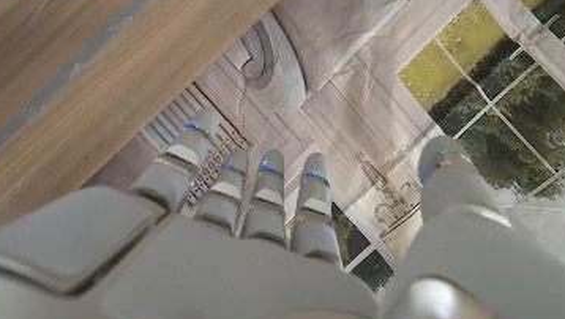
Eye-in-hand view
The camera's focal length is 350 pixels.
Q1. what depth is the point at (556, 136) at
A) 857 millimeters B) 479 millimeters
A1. B)

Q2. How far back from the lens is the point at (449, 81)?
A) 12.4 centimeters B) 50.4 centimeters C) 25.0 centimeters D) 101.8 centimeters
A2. B)

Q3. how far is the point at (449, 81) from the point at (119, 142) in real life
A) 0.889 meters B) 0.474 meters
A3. B)

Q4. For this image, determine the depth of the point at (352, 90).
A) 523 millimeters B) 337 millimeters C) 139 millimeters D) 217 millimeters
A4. A)

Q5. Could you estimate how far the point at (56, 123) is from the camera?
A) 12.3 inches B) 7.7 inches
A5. A)

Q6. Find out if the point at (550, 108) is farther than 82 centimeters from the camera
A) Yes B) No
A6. B)

